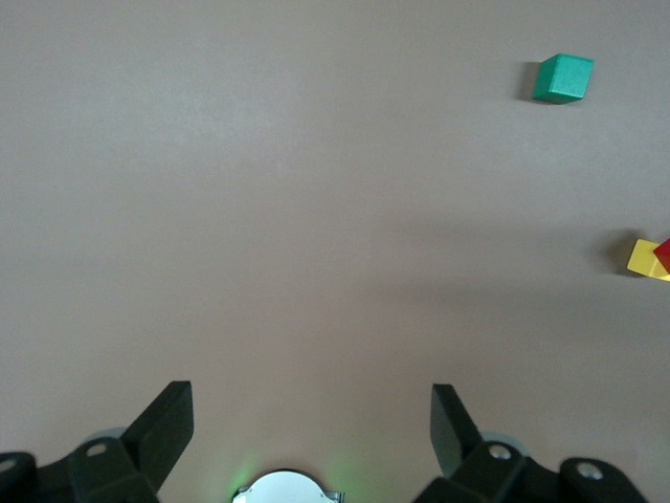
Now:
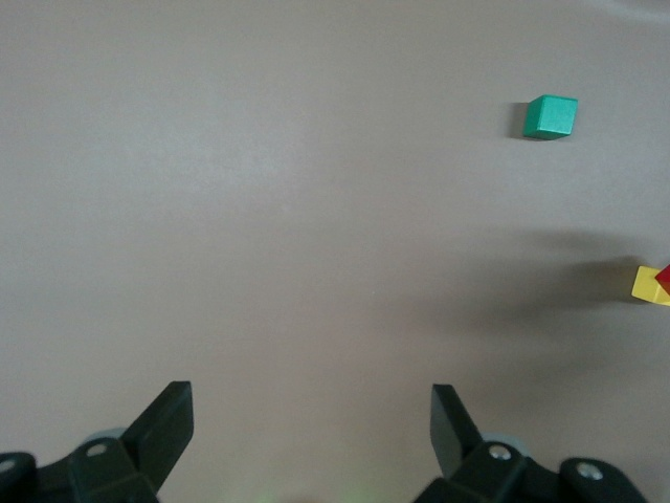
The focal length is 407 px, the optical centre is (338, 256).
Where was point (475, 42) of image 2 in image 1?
out of view
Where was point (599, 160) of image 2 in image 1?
[608, 128]
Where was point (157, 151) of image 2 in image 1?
[142, 97]
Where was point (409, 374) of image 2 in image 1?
[401, 341]
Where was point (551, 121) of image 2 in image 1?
[564, 83]
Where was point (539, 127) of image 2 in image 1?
[551, 89]
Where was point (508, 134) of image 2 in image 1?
[517, 96]
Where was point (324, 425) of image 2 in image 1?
[312, 389]
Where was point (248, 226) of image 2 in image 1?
[240, 183]
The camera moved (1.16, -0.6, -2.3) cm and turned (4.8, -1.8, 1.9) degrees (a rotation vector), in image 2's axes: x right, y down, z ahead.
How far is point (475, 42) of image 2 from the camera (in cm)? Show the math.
Same point in image 1: out of view, so can't triangulate
Estimated depth ≈ 59.6 cm
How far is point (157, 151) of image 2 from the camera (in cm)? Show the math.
Same point in image 1: (142, 97)
Lens distortion: small
With the camera's turn undone = (142, 97) rotated by (-4.8, 1.8, -1.9) degrees = (158, 143)
Parallax in y = 143 − 151 = -8 px, too small to triangulate
Estimated depth ≈ 63.1 cm
